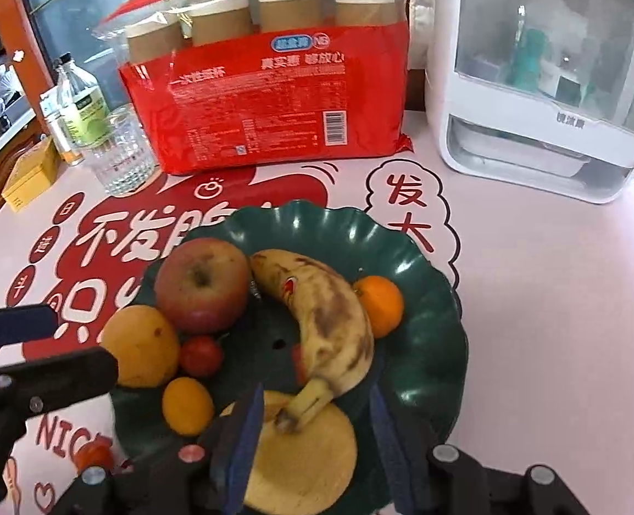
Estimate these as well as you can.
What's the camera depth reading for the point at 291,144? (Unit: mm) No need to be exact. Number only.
339
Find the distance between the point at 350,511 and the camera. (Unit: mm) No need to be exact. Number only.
130
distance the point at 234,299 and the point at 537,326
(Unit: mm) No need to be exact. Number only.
221
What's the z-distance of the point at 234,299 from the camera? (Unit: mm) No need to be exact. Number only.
201
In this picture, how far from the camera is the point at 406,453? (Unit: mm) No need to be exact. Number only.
76
